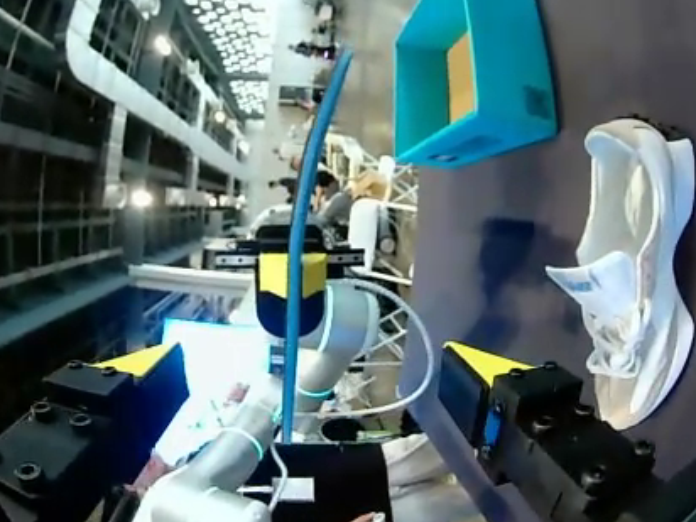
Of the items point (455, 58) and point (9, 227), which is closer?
point (455, 58)

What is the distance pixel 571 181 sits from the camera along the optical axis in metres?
0.397

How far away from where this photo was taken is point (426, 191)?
0.933 meters

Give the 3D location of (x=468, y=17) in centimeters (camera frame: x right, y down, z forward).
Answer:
(17.1, -31.6, 37.4)

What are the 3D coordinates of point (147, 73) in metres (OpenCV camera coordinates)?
(-4.122, -3.823, 5.766)

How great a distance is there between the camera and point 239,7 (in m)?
6.225

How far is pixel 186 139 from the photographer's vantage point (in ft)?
23.779

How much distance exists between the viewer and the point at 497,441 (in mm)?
82

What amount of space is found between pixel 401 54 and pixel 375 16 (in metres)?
4.780

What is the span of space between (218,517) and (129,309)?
297.46 inches

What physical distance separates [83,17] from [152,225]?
15.974 ft

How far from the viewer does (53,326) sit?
416.2 centimetres

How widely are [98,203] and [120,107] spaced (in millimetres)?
1879

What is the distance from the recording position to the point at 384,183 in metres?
2.564

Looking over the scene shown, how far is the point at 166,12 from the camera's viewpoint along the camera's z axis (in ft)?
18.445

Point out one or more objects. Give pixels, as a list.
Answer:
- insole (309,168)
- shoe (627,269)

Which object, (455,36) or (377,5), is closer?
(455,36)

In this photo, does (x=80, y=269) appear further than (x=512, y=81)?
Yes
